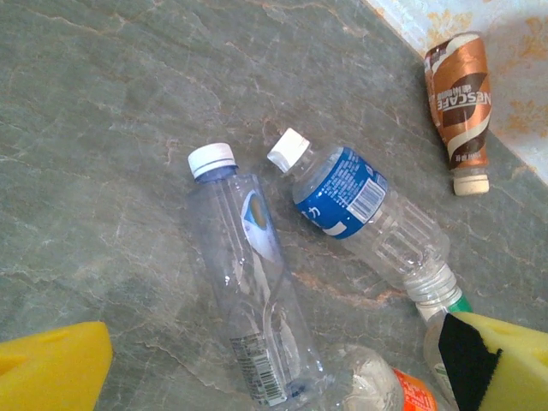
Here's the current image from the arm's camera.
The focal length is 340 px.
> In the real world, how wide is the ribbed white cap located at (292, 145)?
roughly 0.020 m
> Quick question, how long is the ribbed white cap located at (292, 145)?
roughly 0.029 m
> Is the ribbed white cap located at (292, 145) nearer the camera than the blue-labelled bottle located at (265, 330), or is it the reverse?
the blue-labelled bottle
